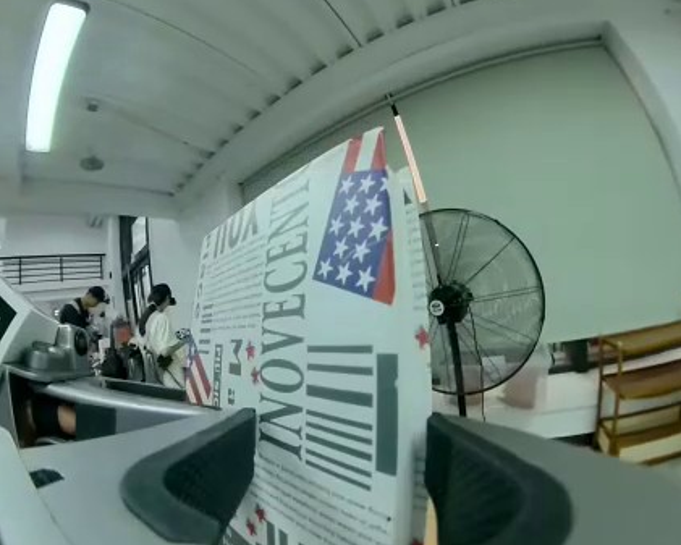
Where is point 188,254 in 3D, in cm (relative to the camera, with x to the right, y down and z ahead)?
(-186.6, -24.7, 273.4)

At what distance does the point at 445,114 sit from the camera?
146.3 centimetres

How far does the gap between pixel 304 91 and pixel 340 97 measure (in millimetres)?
336

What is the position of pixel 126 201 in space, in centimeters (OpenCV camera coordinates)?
(-247.2, -88.6, 228.2)

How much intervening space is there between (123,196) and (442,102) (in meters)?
3.282

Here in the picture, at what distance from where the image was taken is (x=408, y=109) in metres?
1.593

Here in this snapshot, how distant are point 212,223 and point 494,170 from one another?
2.553m

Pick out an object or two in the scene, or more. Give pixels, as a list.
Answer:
- book (321, 424)

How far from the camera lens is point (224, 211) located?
7.631 feet

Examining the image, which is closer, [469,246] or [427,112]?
[469,246]

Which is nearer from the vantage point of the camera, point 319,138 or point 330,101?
point 330,101

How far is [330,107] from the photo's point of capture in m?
1.675

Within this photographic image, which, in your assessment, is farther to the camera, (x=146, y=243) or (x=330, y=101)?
(x=146, y=243)

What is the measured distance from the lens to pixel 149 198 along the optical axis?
98.94 inches

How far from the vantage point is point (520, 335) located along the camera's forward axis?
28.72 inches

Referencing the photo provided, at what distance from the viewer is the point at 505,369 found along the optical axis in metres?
0.762

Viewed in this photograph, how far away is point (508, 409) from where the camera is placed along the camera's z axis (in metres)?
1.004

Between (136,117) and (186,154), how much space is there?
0.693m
